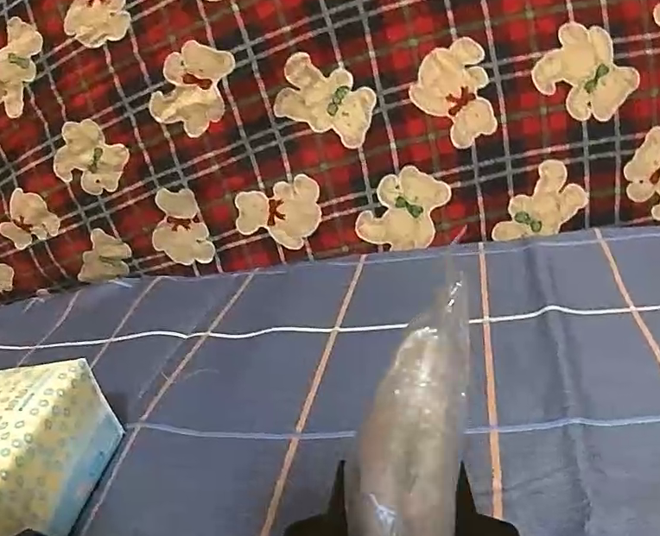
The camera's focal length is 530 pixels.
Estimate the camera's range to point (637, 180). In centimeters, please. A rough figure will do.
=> 34 centimeters.
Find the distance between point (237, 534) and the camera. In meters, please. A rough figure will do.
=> 0.19 meters.
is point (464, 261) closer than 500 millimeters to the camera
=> Yes.
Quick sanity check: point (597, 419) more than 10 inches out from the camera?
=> No.
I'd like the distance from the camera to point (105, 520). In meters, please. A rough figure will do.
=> 0.20 meters.
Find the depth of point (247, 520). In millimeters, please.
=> 193 millimeters.
